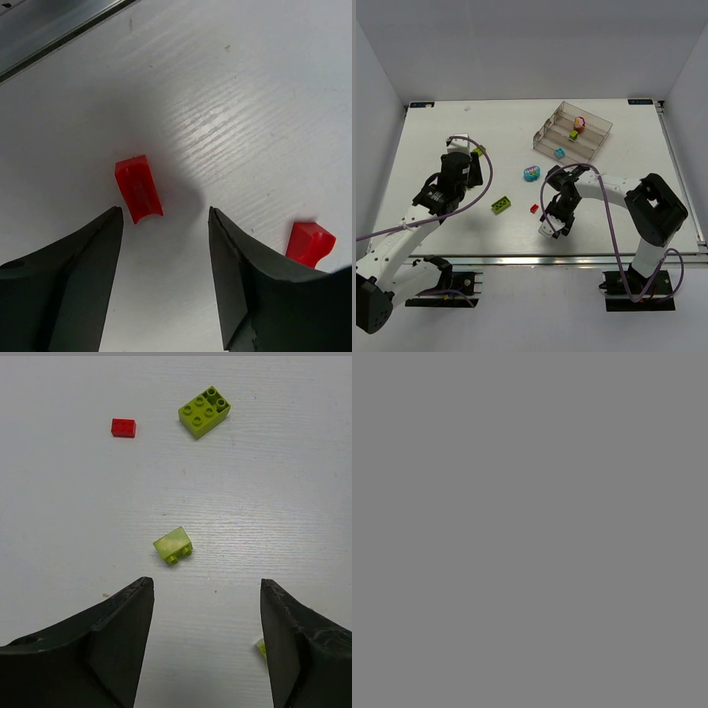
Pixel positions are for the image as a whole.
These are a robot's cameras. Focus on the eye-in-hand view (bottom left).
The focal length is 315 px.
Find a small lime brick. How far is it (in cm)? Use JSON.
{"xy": [173, 546], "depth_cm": 29.4}
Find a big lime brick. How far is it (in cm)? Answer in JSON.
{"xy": [204, 411], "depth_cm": 32.6}
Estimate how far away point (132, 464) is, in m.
0.34
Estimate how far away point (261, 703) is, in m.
0.30
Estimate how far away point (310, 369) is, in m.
0.36
